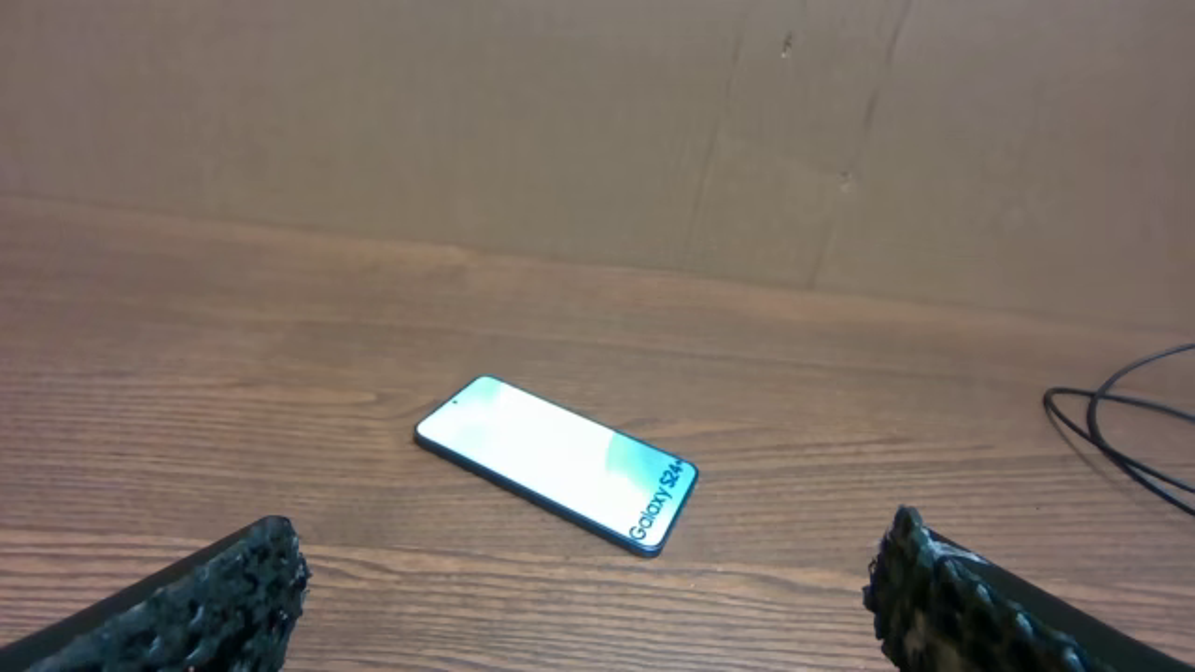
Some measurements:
The phone near column 604, row 478 — real length (centimetres)? 15.6 centimeters.
